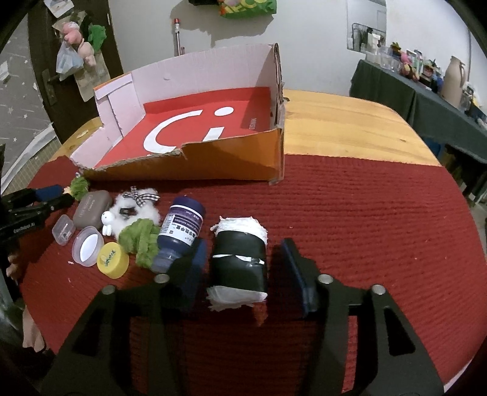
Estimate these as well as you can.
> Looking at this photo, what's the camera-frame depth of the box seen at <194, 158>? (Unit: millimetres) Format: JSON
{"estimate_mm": 142}
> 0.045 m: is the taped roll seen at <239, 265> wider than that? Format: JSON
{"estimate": false}
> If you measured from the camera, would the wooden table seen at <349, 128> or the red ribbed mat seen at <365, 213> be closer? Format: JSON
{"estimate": "red ribbed mat"}
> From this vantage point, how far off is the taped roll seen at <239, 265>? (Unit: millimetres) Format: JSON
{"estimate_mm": 98}
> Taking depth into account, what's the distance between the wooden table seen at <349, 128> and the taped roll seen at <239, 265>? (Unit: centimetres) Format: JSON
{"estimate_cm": 26.3}
